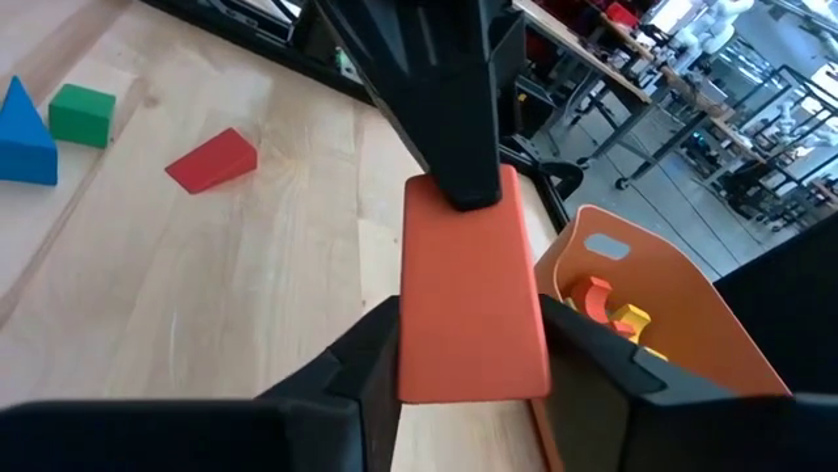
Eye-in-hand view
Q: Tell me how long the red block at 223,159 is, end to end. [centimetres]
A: 5.8 cm
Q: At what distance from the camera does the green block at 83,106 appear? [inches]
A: 10.8 in
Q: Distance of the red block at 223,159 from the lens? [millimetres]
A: 322 mm
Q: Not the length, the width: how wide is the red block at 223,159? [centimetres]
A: 3.3 cm
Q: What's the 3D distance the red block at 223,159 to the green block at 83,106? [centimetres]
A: 8.8 cm
